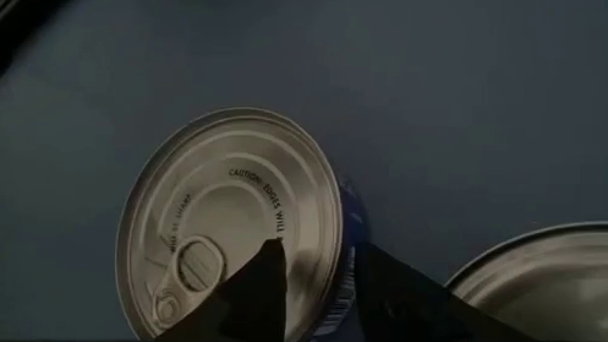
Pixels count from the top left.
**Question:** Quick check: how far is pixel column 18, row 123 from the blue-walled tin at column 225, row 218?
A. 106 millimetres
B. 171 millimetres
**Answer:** B.

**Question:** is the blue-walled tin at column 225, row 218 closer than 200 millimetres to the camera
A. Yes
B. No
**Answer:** A.

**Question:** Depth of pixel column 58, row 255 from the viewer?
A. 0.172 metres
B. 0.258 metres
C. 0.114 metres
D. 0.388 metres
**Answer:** A.

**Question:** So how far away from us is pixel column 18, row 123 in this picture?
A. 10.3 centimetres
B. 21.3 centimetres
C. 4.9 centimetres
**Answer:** B.

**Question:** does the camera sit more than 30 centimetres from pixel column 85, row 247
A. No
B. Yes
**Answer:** A.

